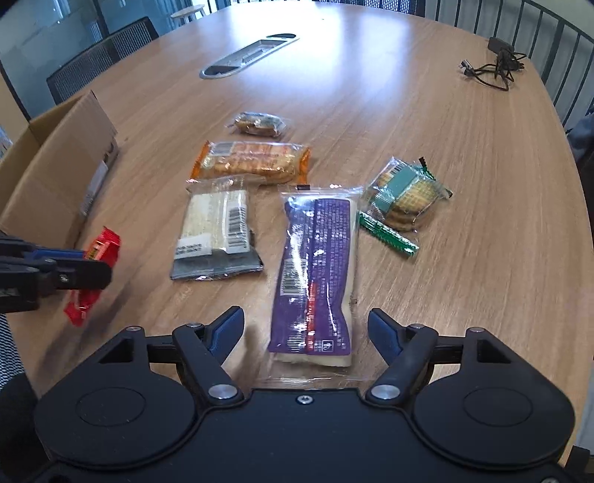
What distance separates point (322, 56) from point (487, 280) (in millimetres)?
427

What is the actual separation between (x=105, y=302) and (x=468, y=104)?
49.3 centimetres

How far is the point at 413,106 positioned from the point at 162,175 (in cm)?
31.0

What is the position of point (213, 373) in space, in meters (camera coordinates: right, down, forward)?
(-0.024, 0.033, 0.064)

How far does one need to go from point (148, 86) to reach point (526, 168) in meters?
0.635

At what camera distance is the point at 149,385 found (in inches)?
2.08

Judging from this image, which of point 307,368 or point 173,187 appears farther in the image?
point 173,187

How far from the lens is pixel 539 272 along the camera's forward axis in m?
0.179

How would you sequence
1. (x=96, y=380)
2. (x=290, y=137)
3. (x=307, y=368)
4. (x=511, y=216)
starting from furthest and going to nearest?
(x=290, y=137), (x=511, y=216), (x=307, y=368), (x=96, y=380)

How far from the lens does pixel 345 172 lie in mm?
243

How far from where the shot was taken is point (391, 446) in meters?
0.040

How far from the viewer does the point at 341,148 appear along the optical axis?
0.858 ft

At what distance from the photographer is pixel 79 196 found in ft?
0.711

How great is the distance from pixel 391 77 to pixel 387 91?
2.11 inches

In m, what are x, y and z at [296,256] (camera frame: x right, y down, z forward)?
(-0.005, 0.007, 0.171)

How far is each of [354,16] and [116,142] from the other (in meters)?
0.699

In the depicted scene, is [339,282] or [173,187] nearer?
[339,282]

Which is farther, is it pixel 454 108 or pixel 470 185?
pixel 454 108

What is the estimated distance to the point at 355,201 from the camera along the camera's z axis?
19.6cm

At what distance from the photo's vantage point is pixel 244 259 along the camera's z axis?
0.620 feet

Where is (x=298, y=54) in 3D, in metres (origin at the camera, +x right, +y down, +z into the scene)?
(-0.011, -0.340, 0.408)

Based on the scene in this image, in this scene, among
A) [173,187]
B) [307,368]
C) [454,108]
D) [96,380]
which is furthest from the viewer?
[454,108]

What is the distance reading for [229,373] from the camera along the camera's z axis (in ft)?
0.526
